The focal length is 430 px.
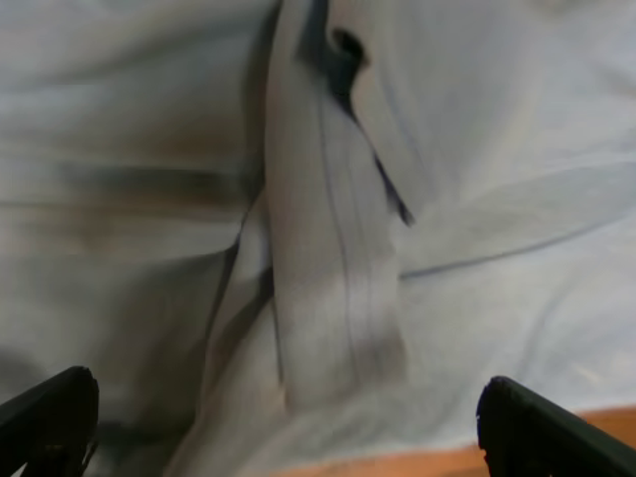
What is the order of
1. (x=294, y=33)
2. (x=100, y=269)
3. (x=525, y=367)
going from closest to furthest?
1. (x=294, y=33)
2. (x=100, y=269)
3. (x=525, y=367)

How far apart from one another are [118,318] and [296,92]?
94 mm

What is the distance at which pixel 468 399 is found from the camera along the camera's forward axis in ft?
0.526

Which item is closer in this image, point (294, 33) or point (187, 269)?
point (294, 33)

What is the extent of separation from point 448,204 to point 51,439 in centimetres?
11.7

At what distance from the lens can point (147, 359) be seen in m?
0.146

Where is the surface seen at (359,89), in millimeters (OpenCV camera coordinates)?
(11, -41, 120)

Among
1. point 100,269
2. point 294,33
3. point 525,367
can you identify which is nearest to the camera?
point 294,33

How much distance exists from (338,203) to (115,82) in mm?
72

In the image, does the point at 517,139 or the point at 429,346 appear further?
the point at 429,346

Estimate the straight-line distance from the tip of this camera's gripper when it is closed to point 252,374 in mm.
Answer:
44

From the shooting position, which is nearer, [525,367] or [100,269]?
[100,269]

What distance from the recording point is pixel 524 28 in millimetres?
119

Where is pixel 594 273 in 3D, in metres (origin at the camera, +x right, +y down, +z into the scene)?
(0.091, 0.012, 0.146)

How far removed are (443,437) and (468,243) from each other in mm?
78

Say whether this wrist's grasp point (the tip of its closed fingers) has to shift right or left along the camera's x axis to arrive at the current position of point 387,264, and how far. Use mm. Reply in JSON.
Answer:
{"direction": "right", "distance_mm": 28}

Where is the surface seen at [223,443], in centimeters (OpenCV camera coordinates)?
(-3.2, 6.9, 14.2)

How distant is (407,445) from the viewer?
16.4 cm

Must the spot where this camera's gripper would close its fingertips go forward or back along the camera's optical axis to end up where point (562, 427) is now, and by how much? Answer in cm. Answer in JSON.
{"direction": "back", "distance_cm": 2.4}

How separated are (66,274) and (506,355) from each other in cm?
15.2

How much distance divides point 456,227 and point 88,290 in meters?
0.121

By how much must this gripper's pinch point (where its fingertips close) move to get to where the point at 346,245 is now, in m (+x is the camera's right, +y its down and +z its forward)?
(0.015, -0.032, 0.035)

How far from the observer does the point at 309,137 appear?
0.121m

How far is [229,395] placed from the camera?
0.138m

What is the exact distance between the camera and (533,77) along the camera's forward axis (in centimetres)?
12.4

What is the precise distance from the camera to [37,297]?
0.136m

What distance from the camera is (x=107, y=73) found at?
117 mm
